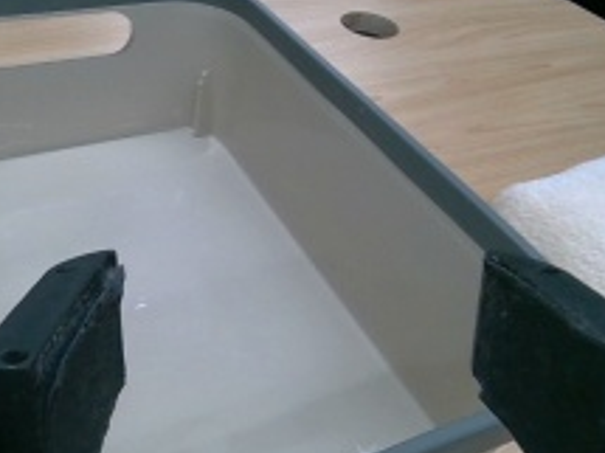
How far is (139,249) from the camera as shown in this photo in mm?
286

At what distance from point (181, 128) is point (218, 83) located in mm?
40

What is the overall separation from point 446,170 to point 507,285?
0.13 meters

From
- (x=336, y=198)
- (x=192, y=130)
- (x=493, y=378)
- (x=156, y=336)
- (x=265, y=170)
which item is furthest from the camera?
(x=192, y=130)

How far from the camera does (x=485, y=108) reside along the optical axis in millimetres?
451

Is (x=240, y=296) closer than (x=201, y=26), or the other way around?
(x=240, y=296)

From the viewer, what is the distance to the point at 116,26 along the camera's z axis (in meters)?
0.45

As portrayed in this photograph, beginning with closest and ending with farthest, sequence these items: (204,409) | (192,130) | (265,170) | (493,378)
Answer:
(493,378)
(204,409)
(265,170)
(192,130)

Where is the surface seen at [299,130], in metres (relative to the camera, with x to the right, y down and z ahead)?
(-0.002, -0.044, 0.286)

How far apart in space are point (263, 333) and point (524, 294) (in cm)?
18.4

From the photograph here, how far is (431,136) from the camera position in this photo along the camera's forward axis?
0.41 metres

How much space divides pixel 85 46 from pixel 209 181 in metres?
0.17

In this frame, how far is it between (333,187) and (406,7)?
357 mm

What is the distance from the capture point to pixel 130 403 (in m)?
0.23

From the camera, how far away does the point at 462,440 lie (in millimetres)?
149

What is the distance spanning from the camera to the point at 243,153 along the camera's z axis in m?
0.34

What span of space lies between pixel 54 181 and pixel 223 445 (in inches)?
6.74

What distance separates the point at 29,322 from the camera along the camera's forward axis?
7.3 cm

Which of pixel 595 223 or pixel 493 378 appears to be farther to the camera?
pixel 595 223

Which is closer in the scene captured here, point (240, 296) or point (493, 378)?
point (493, 378)

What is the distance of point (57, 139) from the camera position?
32.5 cm

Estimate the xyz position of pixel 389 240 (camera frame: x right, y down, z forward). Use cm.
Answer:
(3.4, 0.6, 24.7)

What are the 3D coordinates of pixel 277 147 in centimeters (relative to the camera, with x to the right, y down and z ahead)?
(-1.3, -3.9, 30.7)
